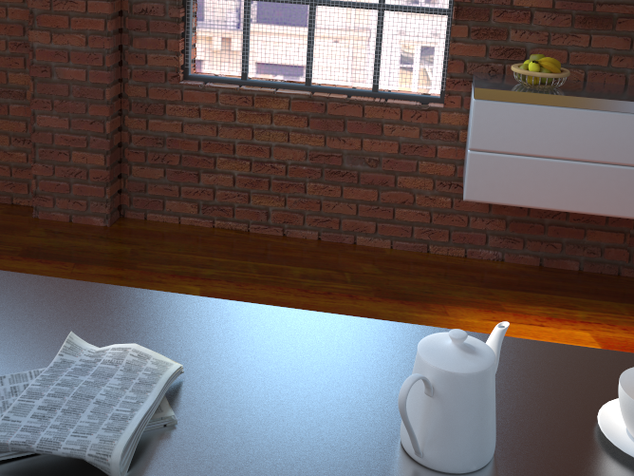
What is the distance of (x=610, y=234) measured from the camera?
3.75 m

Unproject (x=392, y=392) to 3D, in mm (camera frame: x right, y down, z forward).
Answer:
(104, 209, 1198)

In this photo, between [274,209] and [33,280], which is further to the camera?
[274,209]

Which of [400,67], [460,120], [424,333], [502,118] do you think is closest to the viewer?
[424,333]

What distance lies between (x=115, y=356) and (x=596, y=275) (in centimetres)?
304

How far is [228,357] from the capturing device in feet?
4.12

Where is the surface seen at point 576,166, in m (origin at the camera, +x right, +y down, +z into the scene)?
(1.03, -0.28, 3.32)

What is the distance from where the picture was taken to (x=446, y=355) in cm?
103

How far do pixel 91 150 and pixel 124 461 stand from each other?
3.06m

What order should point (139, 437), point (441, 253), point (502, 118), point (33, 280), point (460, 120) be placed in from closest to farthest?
point (139, 437), point (33, 280), point (502, 118), point (460, 120), point (441, 253)

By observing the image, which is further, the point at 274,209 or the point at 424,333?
the point at 274,209

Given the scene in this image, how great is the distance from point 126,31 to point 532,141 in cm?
189

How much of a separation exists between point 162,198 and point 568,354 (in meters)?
2.98

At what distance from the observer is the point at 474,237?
3860 mm

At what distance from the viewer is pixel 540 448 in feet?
3.62

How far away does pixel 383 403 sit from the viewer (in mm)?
1173

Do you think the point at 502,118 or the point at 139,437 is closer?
the point at 139,437

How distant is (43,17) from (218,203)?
1178 mm

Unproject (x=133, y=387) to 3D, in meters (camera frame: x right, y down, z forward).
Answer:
(-0.23, 0.19, 1.11)

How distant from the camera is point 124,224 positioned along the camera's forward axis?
13.2 ft

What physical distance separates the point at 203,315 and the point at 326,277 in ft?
7.44

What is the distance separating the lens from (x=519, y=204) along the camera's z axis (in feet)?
11.2

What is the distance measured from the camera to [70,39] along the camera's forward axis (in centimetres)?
368
